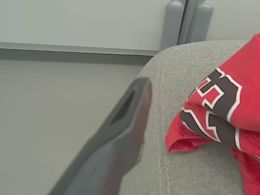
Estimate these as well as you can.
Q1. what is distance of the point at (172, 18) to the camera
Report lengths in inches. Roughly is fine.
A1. Close to 25 in.

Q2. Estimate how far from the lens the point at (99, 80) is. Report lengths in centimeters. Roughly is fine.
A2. Somewhere near 75 cm.

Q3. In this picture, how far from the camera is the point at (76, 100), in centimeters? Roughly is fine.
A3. It's roughly 72 cm from the lens.

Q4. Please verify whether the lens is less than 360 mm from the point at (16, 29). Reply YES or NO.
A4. NO.

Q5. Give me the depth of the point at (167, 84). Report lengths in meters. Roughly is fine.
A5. 0.35 m.

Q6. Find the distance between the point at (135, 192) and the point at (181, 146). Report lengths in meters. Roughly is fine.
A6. 0.07 m

